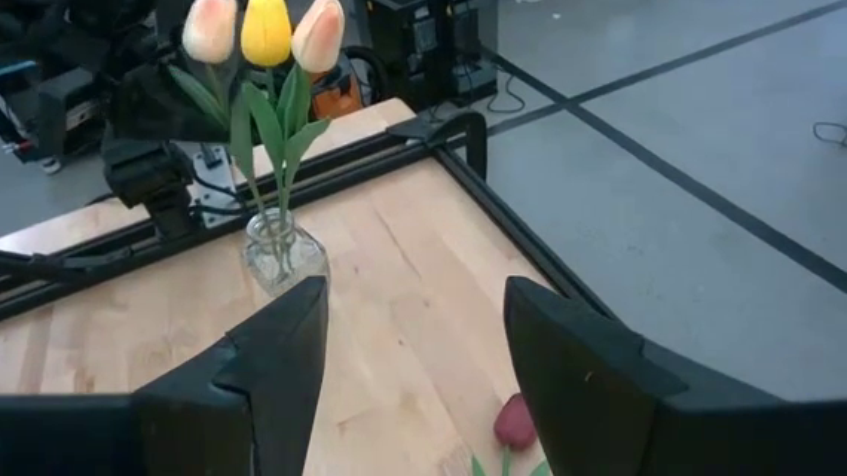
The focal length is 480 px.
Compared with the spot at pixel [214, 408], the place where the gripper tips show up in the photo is higher.
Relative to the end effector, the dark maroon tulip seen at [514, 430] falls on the right.
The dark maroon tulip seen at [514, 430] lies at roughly 38 cm from the camera.
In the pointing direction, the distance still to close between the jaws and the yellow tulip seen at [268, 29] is 24 cm.
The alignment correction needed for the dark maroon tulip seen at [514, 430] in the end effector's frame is 10 cm to the right and 24 cm down.
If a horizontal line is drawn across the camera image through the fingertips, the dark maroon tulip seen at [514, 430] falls below it.
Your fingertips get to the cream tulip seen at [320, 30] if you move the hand 4 cm to the left, 6 cm up and 22 cm forward.
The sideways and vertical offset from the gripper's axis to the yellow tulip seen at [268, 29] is 8 cm to the left and 6 cm up.
